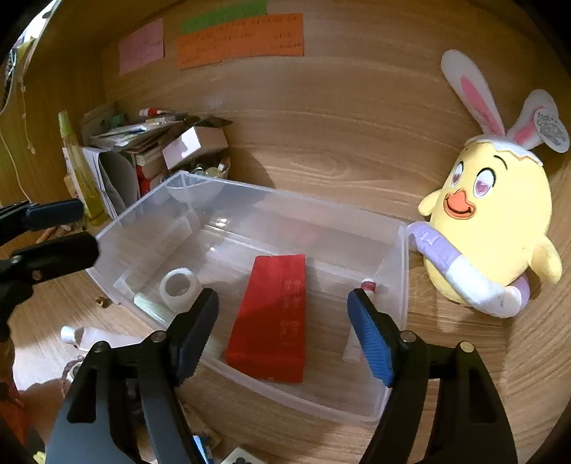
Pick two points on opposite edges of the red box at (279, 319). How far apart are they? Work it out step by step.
Actual size ≈ 5.6 cm
Edge pixels: (235, 319), (306, 319)
Apparent size = 306 − 235 = 71 px
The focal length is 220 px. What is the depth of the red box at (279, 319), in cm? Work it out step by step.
Distance = focal length × actual size ÷ apparent size = 220 × 5.6 ÷ 71 = 17.4 cm
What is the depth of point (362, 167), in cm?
27.5
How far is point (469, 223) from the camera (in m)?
0.137
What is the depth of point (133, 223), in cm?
19.3
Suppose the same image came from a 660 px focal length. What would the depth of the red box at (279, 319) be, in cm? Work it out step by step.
Distance = focal length × actual size ÷ apparent size = 660 × 5.6 ÷ 71 = 52.1 cm
